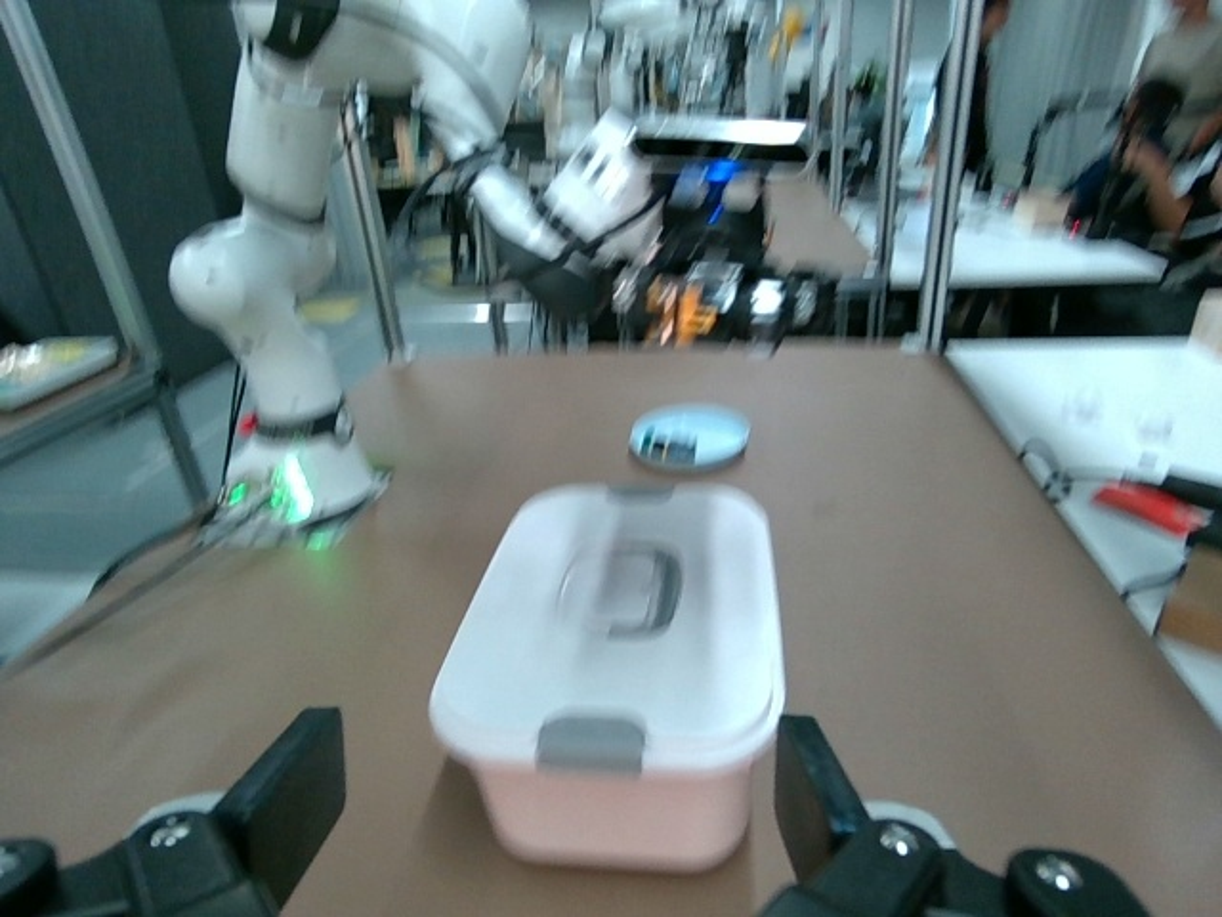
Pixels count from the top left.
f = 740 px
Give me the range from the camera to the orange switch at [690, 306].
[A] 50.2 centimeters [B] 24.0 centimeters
[A] 50.2 centimeters
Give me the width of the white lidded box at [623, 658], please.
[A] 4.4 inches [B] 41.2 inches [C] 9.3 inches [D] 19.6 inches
[C] 9.3 inches
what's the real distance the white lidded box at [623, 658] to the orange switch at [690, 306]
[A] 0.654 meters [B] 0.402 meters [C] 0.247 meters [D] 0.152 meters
[C] 0.247 meters
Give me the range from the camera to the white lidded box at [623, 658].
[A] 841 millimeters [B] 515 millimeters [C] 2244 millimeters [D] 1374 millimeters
[B] 515 millimeters
